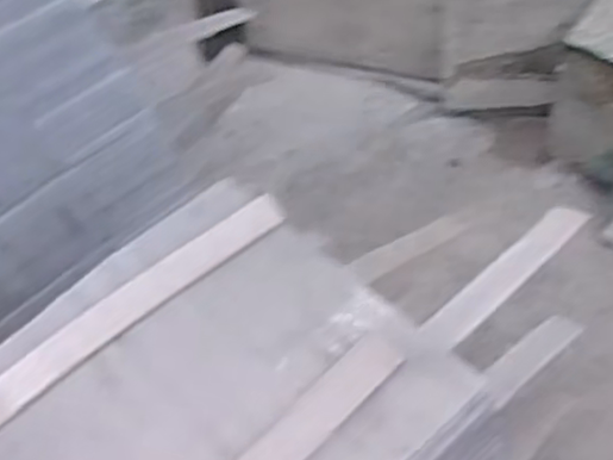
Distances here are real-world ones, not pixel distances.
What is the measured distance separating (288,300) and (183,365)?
0.309 feet

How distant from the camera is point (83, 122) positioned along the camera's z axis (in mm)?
772

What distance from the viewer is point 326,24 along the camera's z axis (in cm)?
188.6

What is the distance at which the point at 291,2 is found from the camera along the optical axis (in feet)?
6.116

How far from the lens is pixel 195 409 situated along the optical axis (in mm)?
593

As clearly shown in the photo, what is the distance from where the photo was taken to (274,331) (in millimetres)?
625

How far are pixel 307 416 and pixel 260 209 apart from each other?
8.20 inches

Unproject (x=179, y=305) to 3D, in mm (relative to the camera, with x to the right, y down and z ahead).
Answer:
(-100, 61, 654)

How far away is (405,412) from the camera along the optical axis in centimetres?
56.5

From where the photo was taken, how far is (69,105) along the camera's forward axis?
749mm

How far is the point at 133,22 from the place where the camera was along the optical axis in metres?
2.304

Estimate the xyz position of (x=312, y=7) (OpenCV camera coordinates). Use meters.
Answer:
(0.014, -0.489, 1.861)

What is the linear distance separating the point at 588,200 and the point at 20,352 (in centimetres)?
124.3

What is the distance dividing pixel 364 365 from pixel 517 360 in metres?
0.323

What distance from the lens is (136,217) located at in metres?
0.891

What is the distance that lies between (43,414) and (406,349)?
0.901ft

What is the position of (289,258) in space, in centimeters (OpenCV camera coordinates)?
(-1.3, 2.4, 67.6)
